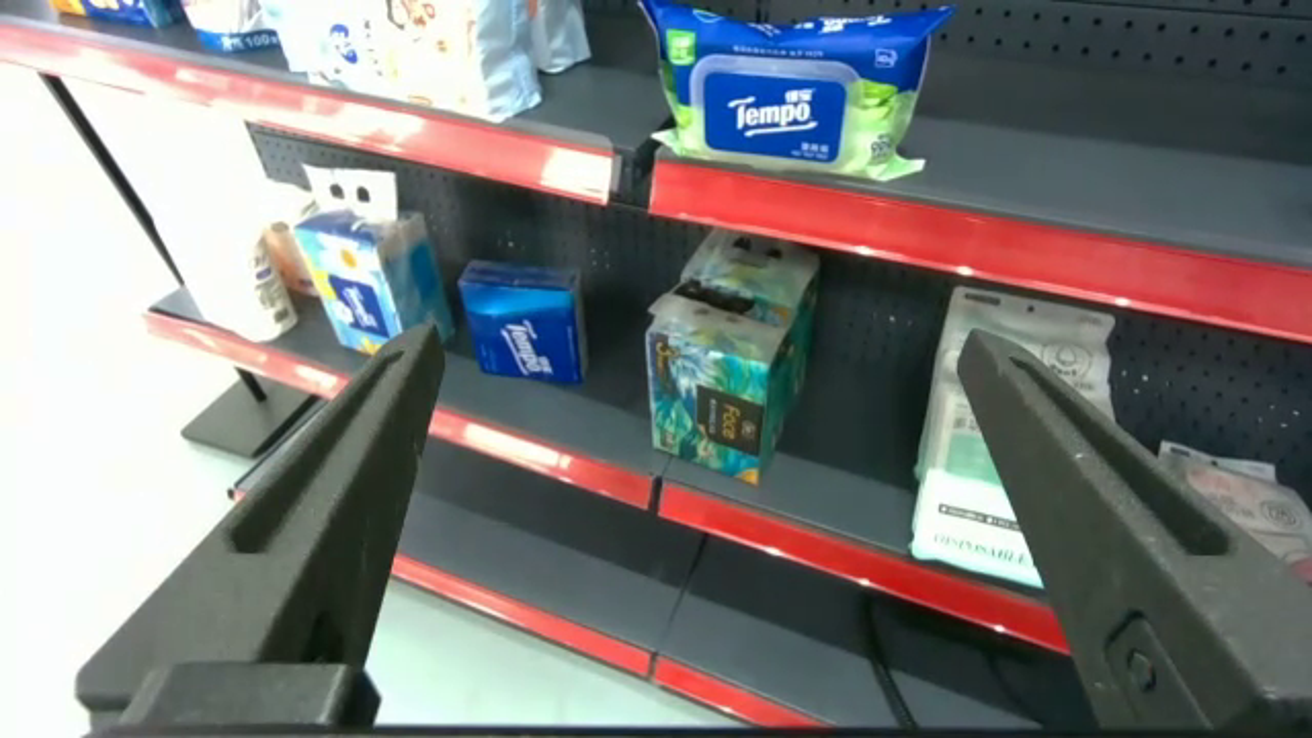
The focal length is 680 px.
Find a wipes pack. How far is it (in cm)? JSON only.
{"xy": [790, 93], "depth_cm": 43.6}
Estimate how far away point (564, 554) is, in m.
1.092
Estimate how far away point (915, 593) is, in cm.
68.0
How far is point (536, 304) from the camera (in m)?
0.797
